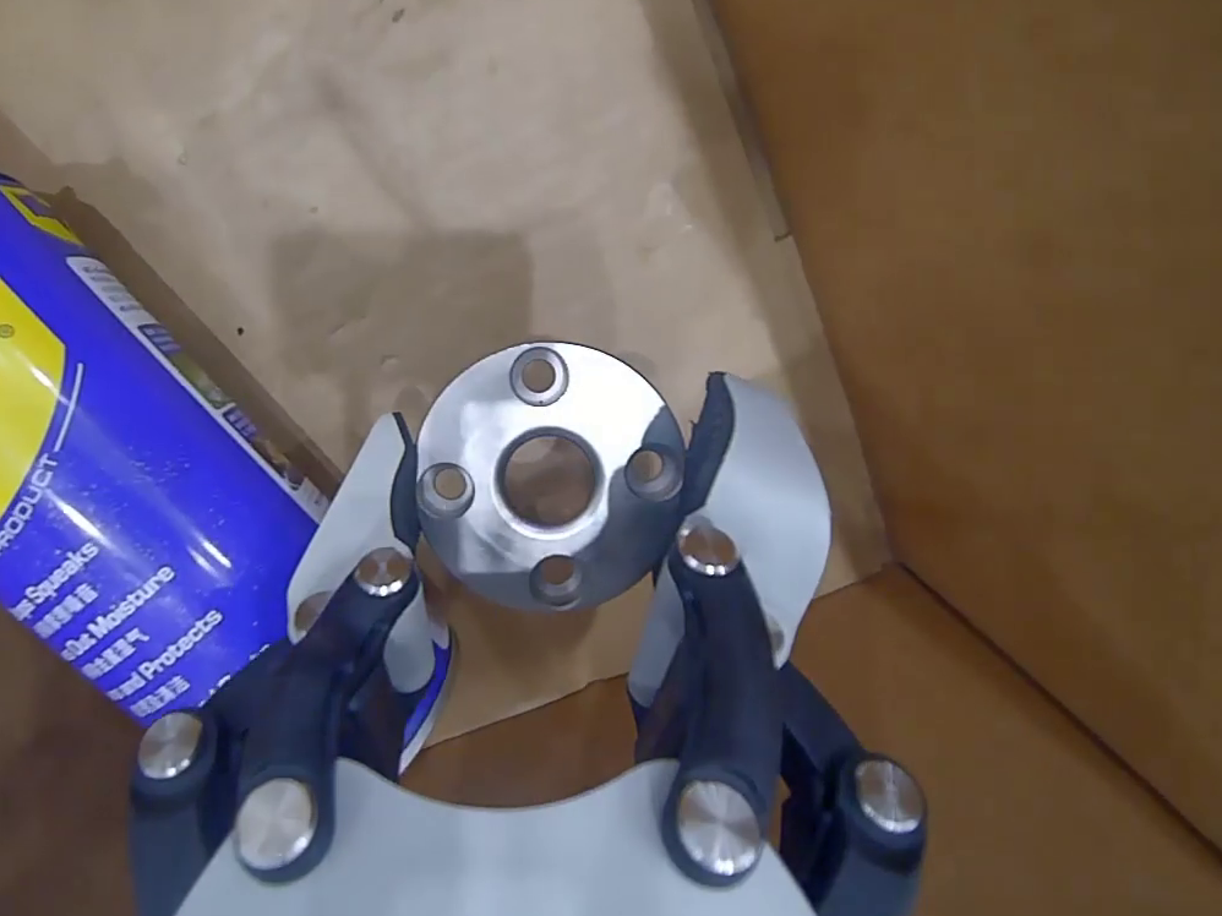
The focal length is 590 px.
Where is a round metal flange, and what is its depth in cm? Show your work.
Location: (562, 554)
Opposite edges: (551, 342), (551, 609)
Apparent span = 609 - 342 = 267 px
True span ~ 5.1 cm
Distance from the camera = focal length * true span / apparent span = 590 * 5.1 / 267 = 11.3 cm
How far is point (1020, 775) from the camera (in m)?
0.116
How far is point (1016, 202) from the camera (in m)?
0.079
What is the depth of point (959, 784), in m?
0.120
